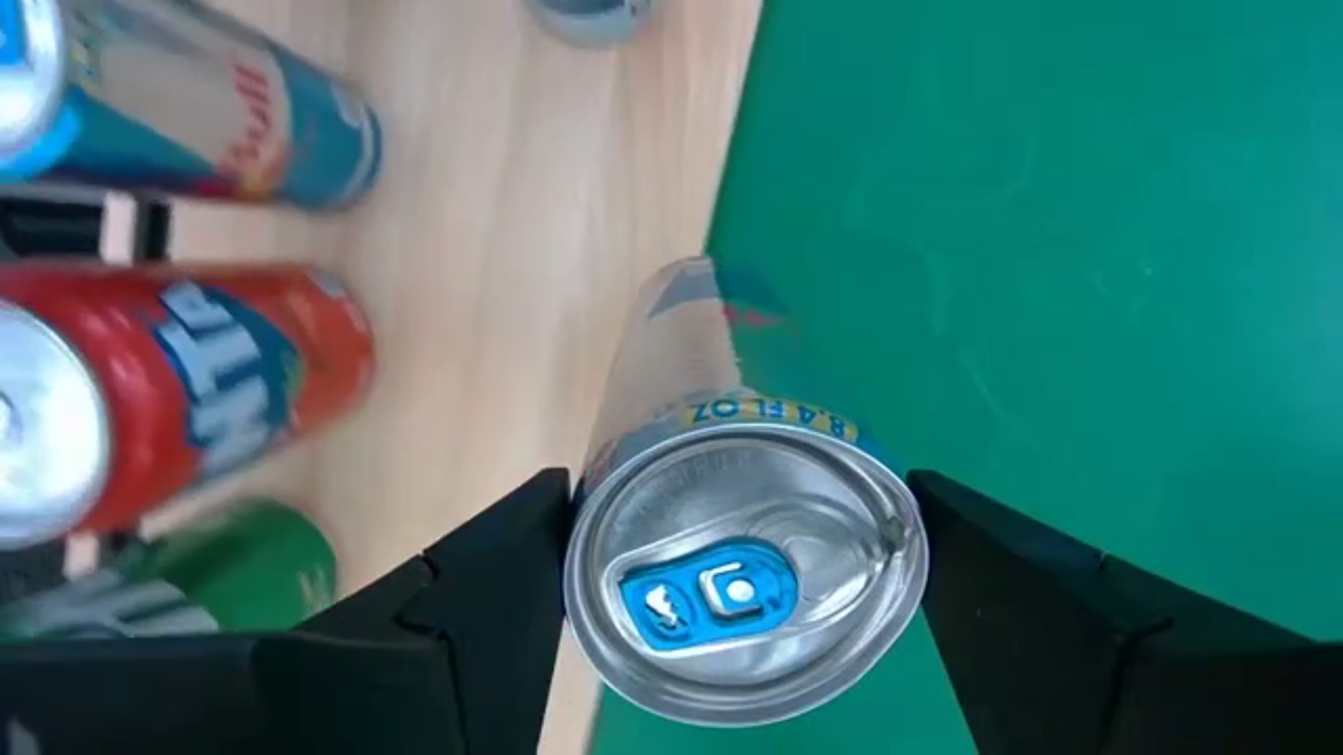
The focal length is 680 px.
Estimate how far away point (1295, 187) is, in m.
0.299
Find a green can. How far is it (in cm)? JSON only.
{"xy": [236, 575], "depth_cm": 21.8}
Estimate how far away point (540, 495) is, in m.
0.095
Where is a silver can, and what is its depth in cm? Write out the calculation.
Position in the image: (748, 563)
Edges: (570, 622), (835, 416)
Span in the image = √((835 - 570)² + (622 - 416)²) = 336 px
Real span ≈ 4.6 cm
Depth = focal length × real span / span in the image = 680 × 4.6 / 336 = 9.3 cm
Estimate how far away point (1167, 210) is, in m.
0.300
